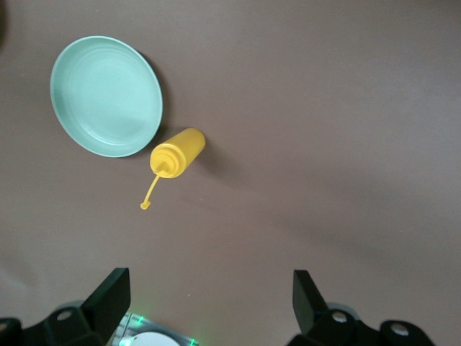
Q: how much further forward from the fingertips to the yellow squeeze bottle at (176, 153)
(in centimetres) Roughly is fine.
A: 20 cm
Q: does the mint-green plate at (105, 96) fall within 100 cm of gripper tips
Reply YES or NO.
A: YES
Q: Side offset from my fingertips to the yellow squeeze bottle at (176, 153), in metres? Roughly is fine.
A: Left: 0.06 m
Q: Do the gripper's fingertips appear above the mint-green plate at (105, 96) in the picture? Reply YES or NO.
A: NO
